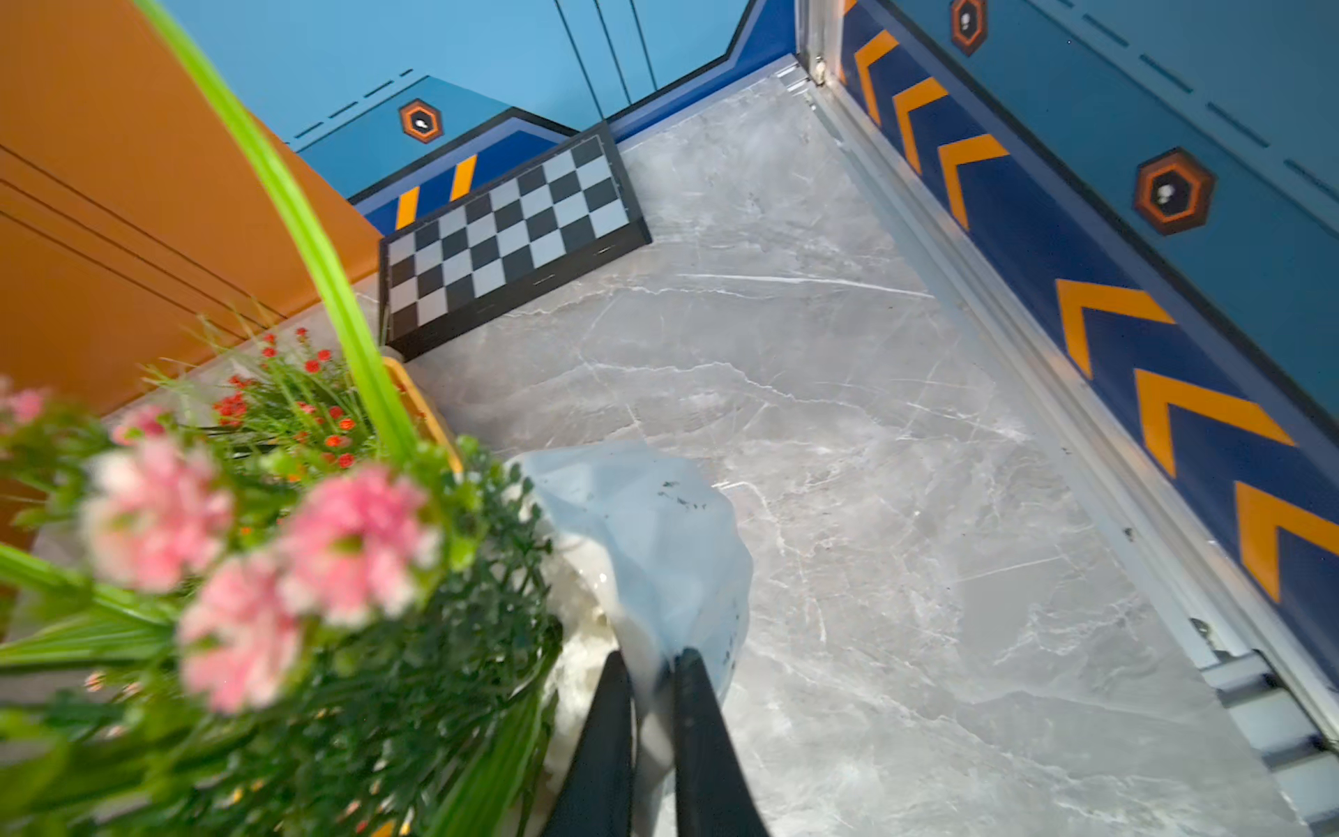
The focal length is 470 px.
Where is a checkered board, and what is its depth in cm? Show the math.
Location: (551, 222)
Edges: (381, 302), (628, 181)
Size in pixels = sqrt((628 - 381)^2 + (302 - 181)^2) = 275 px
Actual size: about 31.2 cm
Depth = focal length * actual size / size in pixels = 470 * 31.2 / 275 = 53.3 cm
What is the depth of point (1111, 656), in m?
0.283
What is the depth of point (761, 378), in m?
0.415
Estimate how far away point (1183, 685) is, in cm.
27.0
